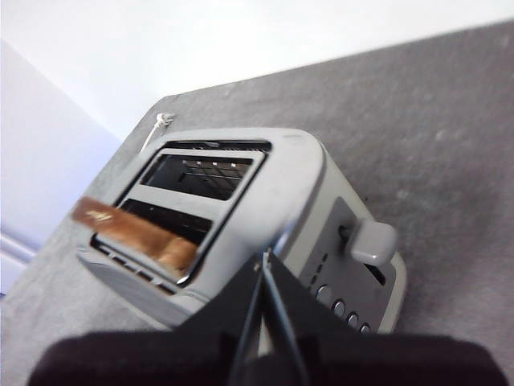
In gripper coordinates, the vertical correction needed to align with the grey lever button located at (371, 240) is 3.3 cm down.
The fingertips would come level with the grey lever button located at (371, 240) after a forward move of 8.7 cm.
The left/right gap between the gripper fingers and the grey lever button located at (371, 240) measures 6.4 cm right.
